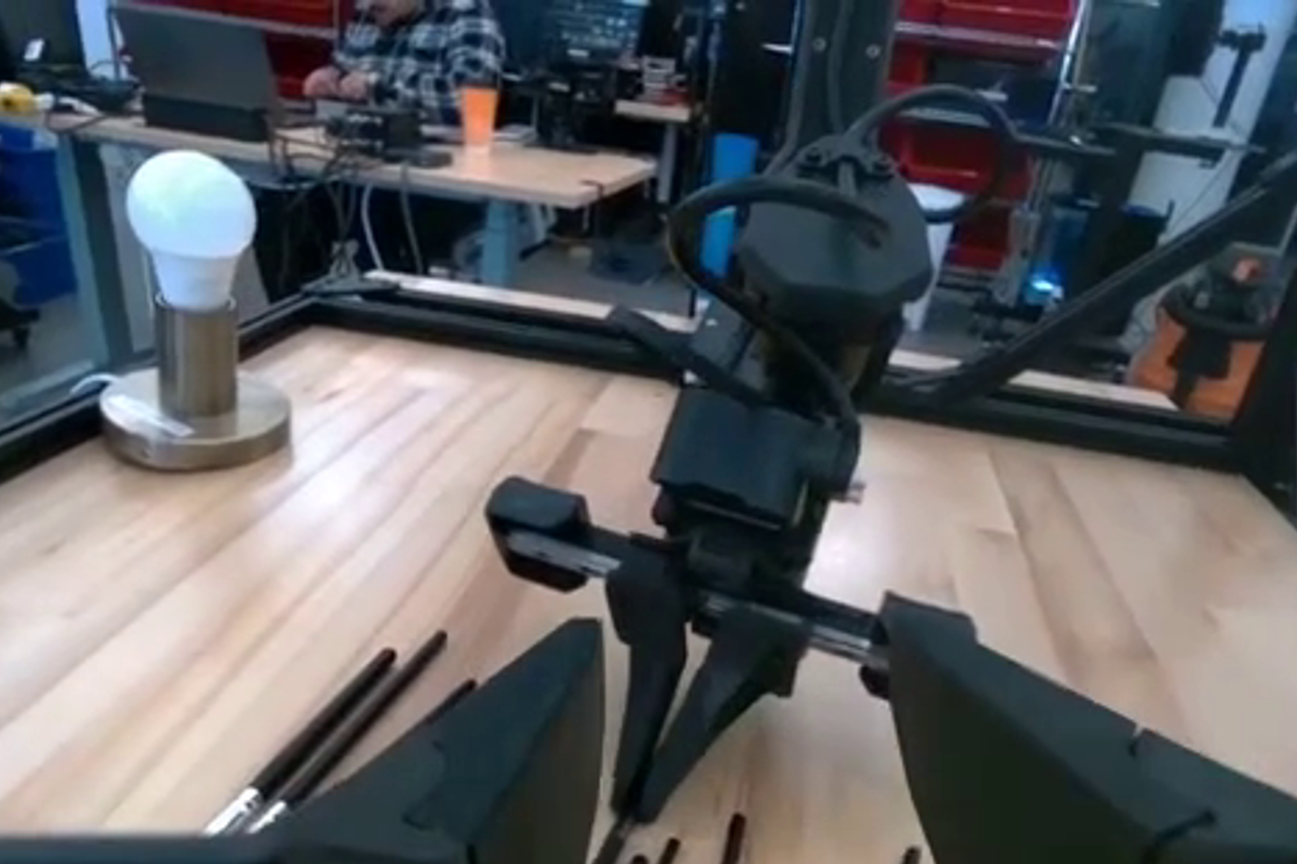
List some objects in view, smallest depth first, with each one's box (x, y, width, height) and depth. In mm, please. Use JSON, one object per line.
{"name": "lamp with white bulb", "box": [100, 150, 189, 320], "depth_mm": 440}
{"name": "laptop", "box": [111, 3, 175, 139], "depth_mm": 1989}
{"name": "orange cup", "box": [461, 86, 39, 64], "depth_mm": 2137}

